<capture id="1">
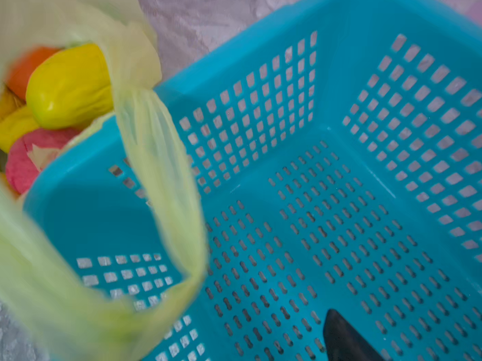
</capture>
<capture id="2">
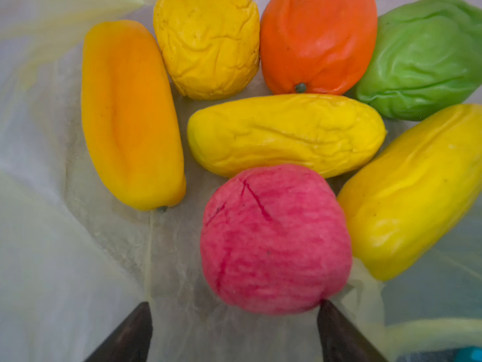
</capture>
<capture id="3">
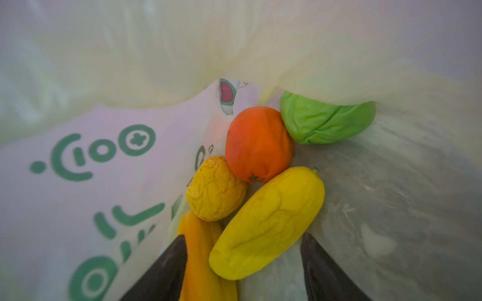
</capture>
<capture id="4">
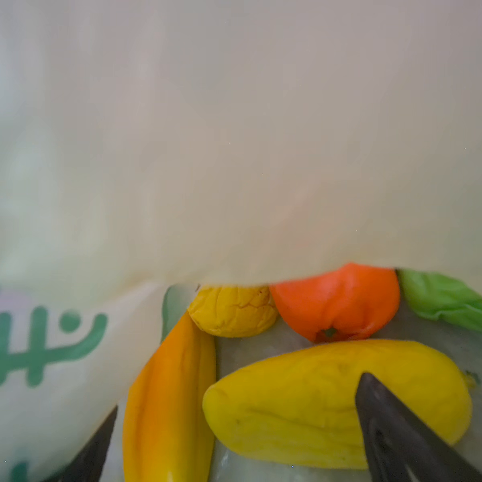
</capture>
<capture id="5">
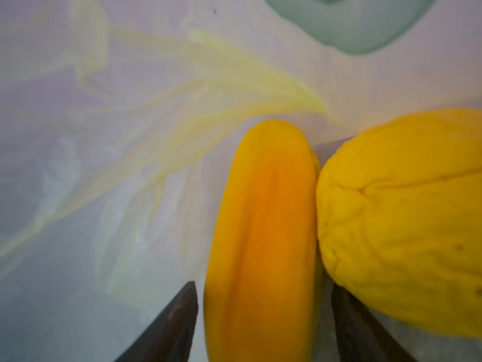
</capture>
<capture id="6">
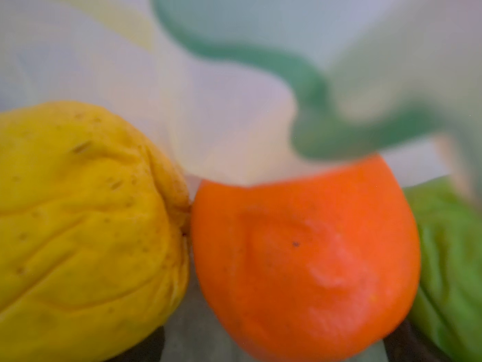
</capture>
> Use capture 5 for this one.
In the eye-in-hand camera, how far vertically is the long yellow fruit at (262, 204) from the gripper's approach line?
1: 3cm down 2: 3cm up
2
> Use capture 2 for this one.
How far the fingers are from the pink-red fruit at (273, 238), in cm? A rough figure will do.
4cm
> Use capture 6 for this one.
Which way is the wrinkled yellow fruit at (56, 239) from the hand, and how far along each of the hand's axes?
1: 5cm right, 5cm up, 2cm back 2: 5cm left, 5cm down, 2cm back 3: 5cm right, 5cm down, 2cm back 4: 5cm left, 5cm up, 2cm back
4
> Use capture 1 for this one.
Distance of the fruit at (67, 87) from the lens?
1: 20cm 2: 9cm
1
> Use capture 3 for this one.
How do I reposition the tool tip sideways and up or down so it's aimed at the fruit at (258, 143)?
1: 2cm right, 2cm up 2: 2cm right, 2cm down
1
